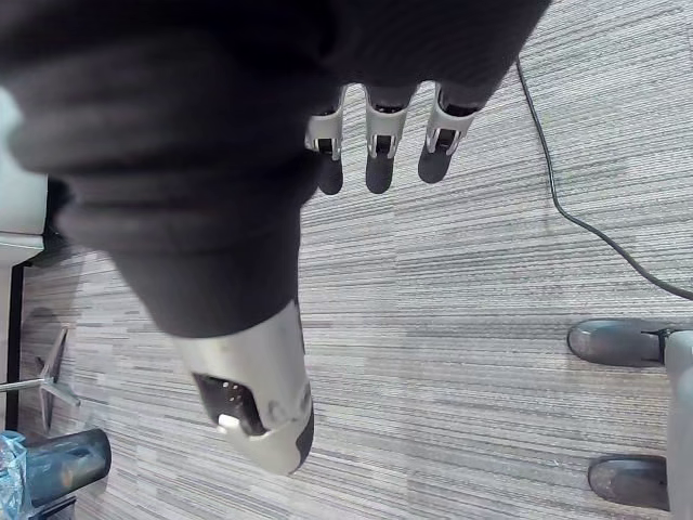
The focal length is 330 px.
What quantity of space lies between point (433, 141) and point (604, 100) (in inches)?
23.19

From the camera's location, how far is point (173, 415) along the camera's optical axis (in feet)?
3.42

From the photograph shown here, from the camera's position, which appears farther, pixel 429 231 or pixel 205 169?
pixel 429 231

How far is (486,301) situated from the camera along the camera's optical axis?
583 millimetres

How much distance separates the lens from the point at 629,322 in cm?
48.0

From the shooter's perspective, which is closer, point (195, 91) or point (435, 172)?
point (195, 91)

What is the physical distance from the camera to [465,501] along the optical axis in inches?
22.23

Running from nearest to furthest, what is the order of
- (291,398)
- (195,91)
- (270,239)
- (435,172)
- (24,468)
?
(195,91) → (270,239) → (291,398) → (435,172) → (24,468)

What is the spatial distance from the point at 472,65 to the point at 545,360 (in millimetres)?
589

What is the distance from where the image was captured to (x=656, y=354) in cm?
45.5

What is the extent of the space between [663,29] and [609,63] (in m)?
0.09

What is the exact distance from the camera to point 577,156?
1.765 ft

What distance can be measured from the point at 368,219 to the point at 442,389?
1.238 feet

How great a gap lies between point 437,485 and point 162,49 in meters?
0.72

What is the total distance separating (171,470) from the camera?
1.01m

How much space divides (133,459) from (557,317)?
135.3 centimetres

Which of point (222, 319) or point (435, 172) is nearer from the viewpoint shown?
point (222, 319)

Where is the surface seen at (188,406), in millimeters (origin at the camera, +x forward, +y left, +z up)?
(1003, 452, -415)

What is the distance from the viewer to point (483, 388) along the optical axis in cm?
57.1

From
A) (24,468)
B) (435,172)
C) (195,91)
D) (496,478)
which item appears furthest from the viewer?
(24,468)

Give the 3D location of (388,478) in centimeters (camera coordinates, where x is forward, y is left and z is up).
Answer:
(64.0, -9.9, -40.5)

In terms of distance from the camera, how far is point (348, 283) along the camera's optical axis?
2.434 feet

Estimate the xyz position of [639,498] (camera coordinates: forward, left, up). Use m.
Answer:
(0.446, -0.421, -0.319)
